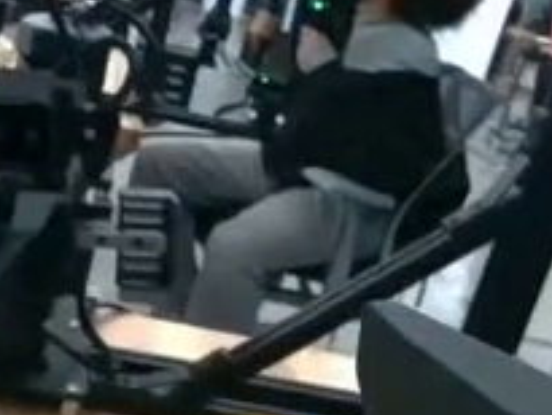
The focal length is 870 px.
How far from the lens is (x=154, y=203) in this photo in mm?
506

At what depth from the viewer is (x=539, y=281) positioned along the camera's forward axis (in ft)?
2.329

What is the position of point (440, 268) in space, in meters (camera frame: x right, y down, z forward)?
(0.120, 0.046, 0.697)

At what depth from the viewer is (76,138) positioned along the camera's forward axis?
0.491m

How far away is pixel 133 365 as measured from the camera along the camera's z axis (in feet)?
2.341

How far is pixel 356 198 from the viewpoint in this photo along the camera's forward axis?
1.976 m

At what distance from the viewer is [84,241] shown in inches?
19.48

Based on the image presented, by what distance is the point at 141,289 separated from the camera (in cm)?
47.0

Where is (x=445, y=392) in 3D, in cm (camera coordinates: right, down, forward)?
(1.6, 1.8, 8.9)

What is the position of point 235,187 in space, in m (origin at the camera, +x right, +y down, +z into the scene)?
(-0.102, -0.048, 2.089)

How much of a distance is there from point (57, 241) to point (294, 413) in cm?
31.5

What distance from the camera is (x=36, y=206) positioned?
0.472m

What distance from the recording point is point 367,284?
2.278 ft
